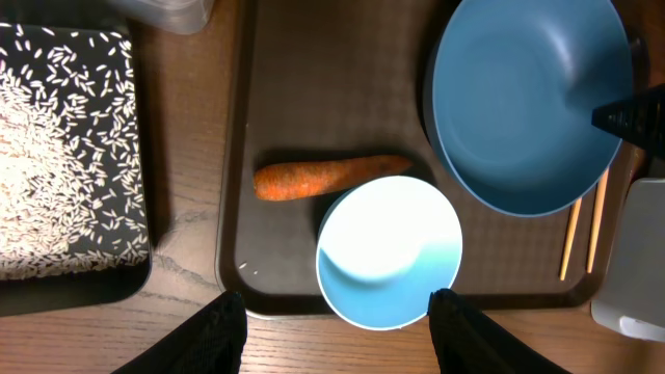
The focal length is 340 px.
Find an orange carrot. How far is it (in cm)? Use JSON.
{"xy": [327, 178], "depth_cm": 25.7}
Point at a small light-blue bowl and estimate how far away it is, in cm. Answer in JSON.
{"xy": [390, 249], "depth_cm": 30.6}
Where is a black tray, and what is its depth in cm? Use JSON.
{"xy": [61, 156], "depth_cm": 22.8}
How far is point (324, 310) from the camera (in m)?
0.292
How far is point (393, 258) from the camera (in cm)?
30.8
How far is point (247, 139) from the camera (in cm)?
26.0
